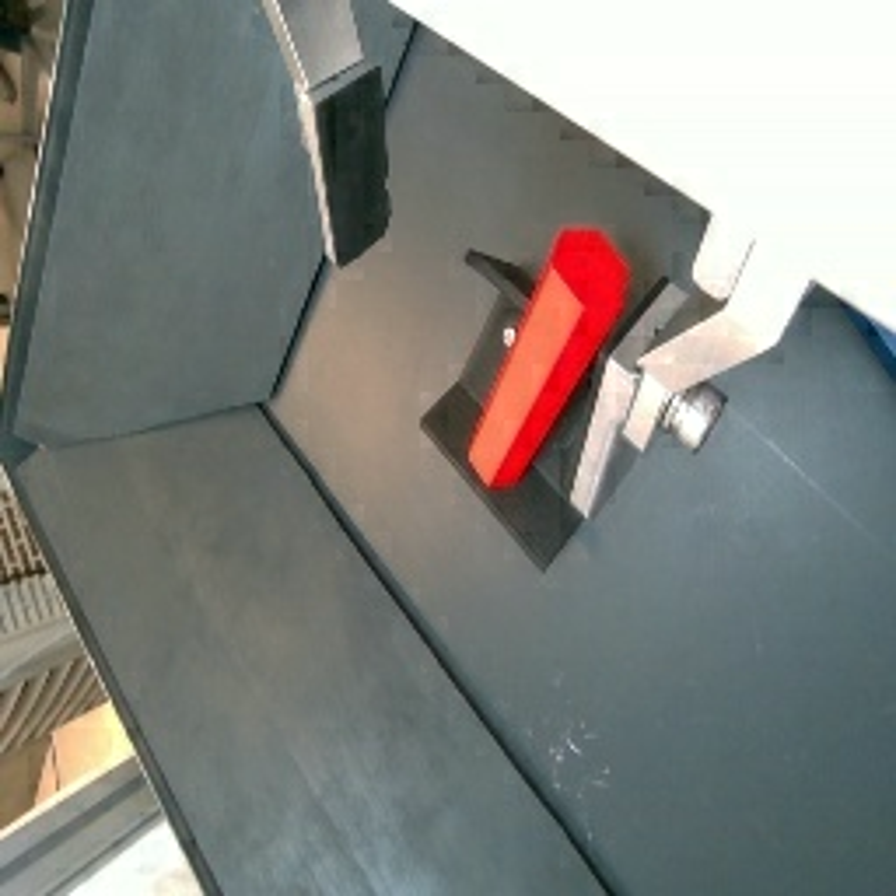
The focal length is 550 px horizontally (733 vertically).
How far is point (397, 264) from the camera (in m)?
0.44
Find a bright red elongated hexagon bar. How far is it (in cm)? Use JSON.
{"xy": [575, 302], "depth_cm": 25.0}
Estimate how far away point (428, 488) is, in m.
0.45
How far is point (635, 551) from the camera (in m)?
0.36
